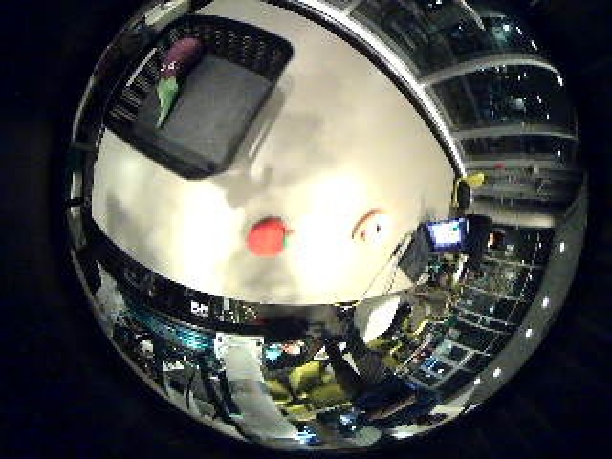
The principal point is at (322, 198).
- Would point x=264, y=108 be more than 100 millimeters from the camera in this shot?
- Yes.
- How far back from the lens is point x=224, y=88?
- Around 245 millimeters.
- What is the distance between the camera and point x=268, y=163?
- Around 320 millimeters.
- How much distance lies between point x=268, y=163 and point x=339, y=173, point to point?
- Around 198 millimeters.
